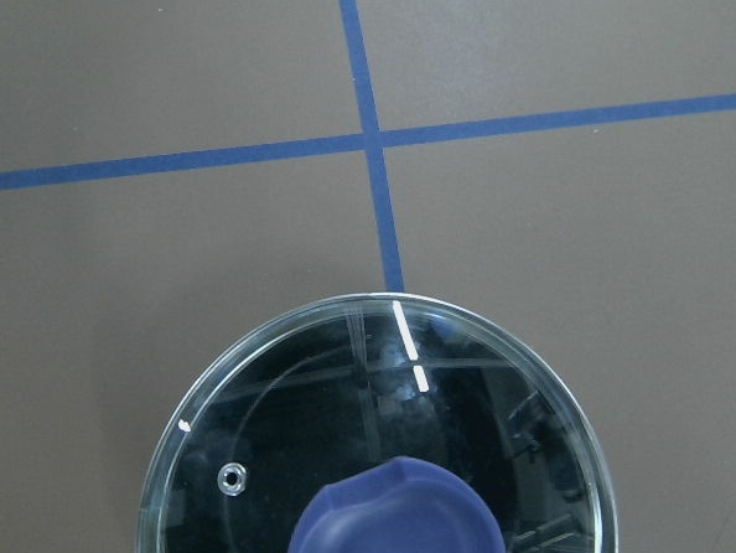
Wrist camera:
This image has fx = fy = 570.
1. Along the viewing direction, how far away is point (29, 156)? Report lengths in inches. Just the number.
12.5
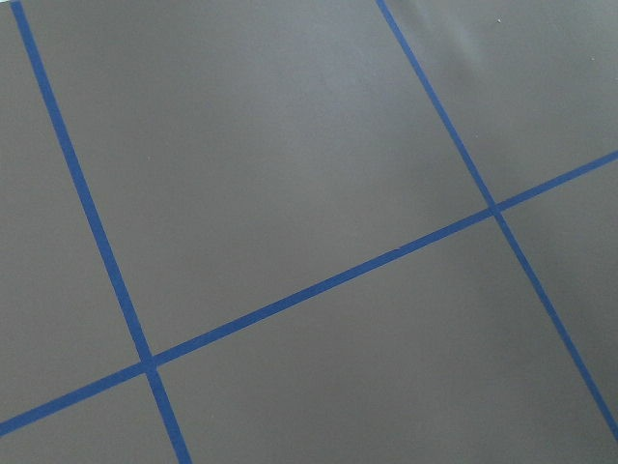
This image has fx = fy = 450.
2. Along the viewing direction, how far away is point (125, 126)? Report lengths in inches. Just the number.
17.9
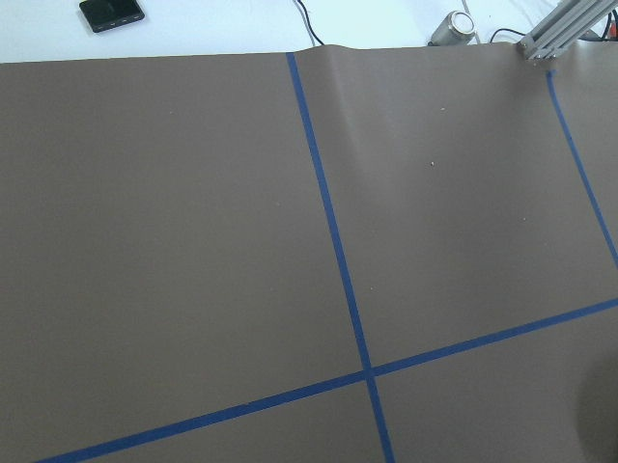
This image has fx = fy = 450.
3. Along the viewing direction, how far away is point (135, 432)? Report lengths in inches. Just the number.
16.3
